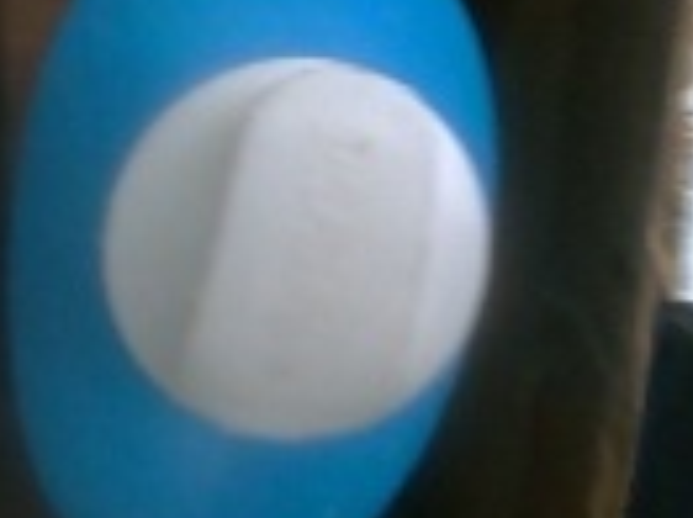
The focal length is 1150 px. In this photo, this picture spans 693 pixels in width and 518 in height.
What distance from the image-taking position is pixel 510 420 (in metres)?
0.174

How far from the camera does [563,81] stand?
0.164m

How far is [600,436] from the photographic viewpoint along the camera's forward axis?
149 mm

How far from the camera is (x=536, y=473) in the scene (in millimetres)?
164

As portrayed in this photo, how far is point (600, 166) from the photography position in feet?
0.497

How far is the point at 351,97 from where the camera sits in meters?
0.106

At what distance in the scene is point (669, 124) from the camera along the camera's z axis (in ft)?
0.449

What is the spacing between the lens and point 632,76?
0.145 m
